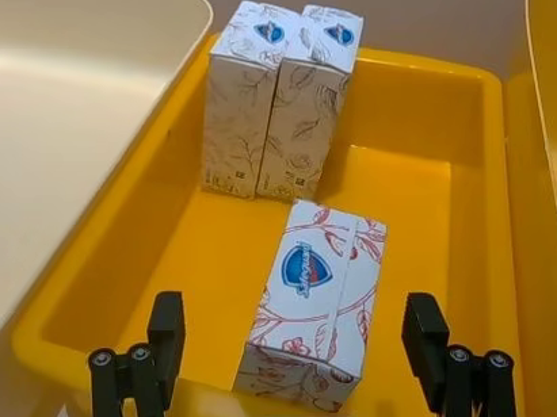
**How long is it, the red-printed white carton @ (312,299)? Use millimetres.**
~65 millimetres.

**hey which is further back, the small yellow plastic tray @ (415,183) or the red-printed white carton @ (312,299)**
The small yellow plastic tray.

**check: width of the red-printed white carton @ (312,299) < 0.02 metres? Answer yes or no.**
No.

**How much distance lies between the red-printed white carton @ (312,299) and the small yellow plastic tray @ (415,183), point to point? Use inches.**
~8.1 inches.

